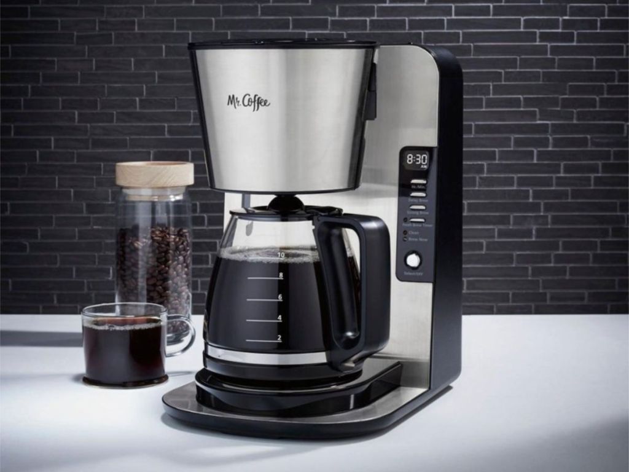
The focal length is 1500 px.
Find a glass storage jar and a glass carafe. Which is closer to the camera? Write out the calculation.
Glass storage jar: at (155, 237), depth ~ 170.6 cm
Glass carafe: at (296, 294), depth ~ 132.3 cm
Comparison: 132.3 < 170.6
Answer: glass carafe
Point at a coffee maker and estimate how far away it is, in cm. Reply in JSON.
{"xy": [333, 232], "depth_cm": 131.0}
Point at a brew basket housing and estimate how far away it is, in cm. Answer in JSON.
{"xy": [284, 113], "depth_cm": 130.2}
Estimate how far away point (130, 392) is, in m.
1.487
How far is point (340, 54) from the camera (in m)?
1.313
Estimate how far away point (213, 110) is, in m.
1.330
